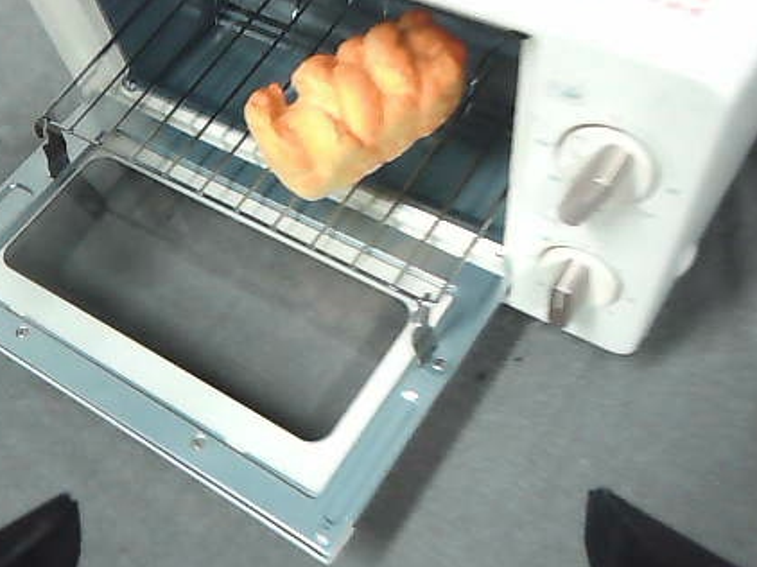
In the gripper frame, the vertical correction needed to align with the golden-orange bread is 4 centimeters up.
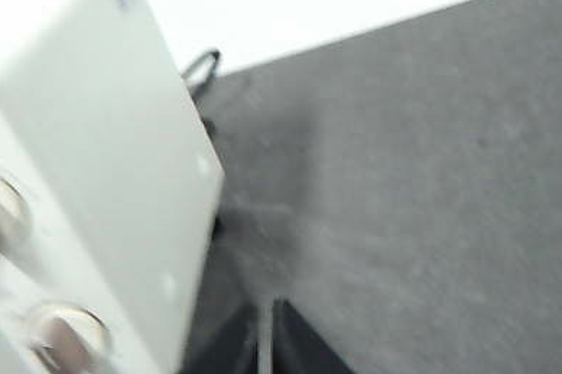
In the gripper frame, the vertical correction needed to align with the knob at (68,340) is 11 centimeters down.
